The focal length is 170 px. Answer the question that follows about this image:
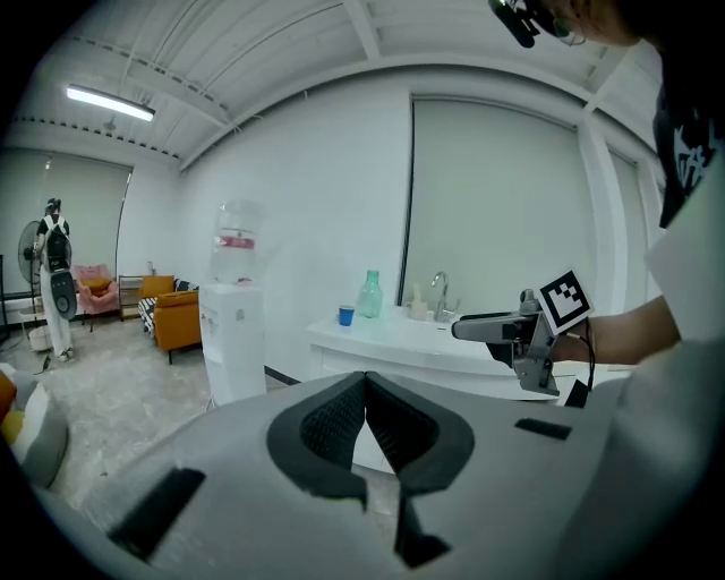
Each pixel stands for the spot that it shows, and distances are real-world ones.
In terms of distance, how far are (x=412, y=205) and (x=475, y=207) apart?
0.410 m

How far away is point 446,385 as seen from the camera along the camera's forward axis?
0.459m

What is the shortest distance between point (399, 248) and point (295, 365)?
1158 millimetres

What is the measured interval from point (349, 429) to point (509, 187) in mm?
1464

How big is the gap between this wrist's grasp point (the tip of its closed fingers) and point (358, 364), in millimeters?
468

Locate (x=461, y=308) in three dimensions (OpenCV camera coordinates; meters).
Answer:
(0.623, 0.126, 0.993)

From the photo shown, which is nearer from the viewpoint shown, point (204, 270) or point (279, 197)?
point (279, 197)

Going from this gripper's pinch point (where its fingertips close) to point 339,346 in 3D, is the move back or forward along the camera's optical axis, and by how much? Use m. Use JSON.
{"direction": "forward", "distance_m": 0.405}

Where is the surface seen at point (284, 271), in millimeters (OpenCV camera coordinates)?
(-586, -132, 1209)

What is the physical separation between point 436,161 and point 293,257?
1225 mm

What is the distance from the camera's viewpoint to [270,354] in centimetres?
131.8

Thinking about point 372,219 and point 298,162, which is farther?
point 298,162

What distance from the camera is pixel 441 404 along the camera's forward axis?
0.063 metres

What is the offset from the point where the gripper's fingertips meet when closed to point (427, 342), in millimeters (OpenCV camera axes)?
(217, 135, 452)

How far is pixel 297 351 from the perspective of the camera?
1.220m

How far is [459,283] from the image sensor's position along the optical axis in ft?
3.251

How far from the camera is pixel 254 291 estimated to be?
887 millimetres

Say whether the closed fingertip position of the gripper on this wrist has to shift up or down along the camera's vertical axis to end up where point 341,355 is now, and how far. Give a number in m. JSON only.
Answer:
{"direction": "down", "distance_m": 0.169}

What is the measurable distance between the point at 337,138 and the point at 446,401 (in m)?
1.547

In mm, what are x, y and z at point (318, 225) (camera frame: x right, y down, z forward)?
(-302, -429, 1104)

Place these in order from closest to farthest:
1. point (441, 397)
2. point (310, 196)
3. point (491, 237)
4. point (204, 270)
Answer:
point (441, 397)
point (491, 237)
point (310, 196)
point (204, 270)

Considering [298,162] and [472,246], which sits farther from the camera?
[298,162]

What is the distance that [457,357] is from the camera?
1.438 ft

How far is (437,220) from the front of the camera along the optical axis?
1004 mm

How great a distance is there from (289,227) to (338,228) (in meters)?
0.415

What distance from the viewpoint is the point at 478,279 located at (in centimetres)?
95.3

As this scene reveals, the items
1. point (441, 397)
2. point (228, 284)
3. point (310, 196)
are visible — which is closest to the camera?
point (441, 397)
